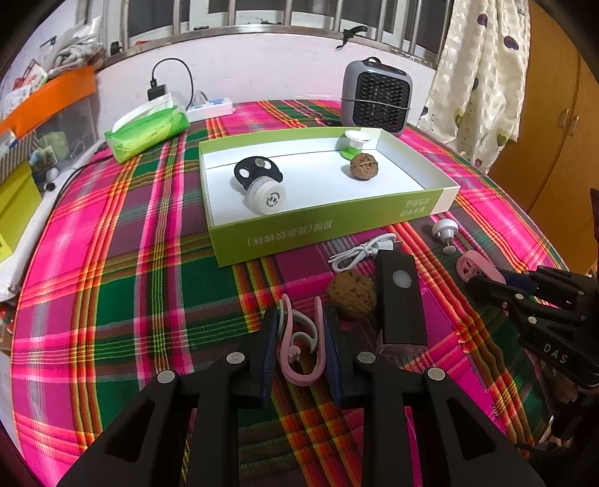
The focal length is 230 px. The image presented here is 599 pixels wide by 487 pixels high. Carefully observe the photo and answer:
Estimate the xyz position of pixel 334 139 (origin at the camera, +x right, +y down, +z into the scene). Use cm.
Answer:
(4.5, -14.6, 26.4)

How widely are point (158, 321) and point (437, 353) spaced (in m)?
0.18

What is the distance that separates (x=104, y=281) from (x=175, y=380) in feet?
0.43

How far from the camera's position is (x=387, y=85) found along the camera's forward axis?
0.873 ft

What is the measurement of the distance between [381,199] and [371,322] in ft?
0.28

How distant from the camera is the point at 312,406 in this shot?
99 millimetres

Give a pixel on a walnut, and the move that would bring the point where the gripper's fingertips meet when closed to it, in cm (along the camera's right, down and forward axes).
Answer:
[352,294], offset (2.8, -1.4, -1.2)

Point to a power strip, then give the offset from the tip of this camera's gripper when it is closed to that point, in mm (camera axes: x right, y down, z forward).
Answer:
(210, 107), offset (-174, -323, 229)

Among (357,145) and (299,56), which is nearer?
(357,145)

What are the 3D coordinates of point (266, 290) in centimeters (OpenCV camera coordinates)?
(-2.1, 2.2, 14.3)

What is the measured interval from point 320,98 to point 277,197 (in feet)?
1.78

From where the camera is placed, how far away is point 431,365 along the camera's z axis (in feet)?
0.37

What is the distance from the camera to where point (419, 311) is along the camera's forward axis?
115mm

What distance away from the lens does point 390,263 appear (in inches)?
5.34

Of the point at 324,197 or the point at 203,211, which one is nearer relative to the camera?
the point at 203,211

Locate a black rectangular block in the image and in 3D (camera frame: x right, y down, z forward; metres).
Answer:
(401, 300), at (0.057, 0.025, 0.118)

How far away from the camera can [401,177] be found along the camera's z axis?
251 millimetres

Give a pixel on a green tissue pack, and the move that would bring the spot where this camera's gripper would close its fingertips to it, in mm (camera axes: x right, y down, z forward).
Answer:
(148,129), offset (-234, -229, 132)

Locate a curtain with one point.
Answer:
(476,75)

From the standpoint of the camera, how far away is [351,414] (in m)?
0.10

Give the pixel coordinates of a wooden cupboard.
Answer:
(554,131)

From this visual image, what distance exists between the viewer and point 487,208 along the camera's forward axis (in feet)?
0.80

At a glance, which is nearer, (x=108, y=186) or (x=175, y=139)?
(x=108, y=186)
